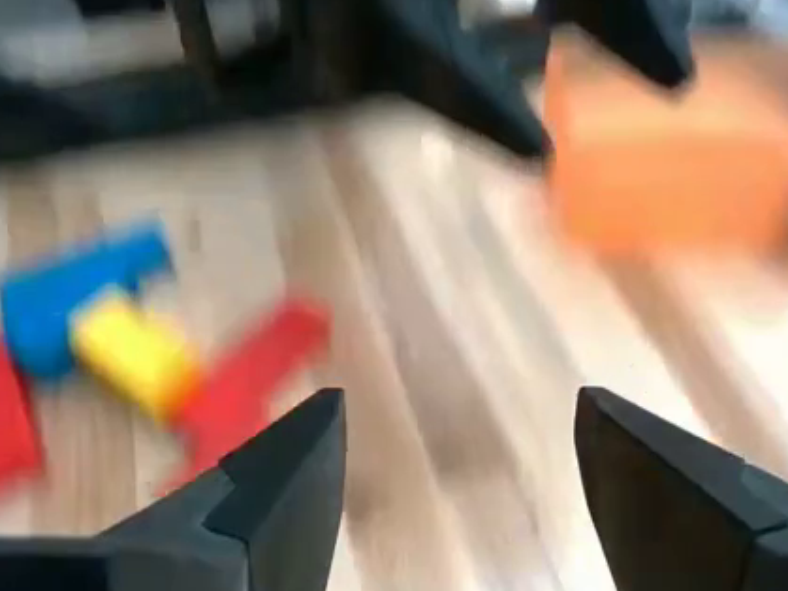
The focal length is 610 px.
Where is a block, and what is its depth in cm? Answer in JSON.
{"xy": [130, 347], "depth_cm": 28.5}
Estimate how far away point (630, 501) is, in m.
0.084
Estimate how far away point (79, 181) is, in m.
0.404
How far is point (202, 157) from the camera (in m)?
0.419
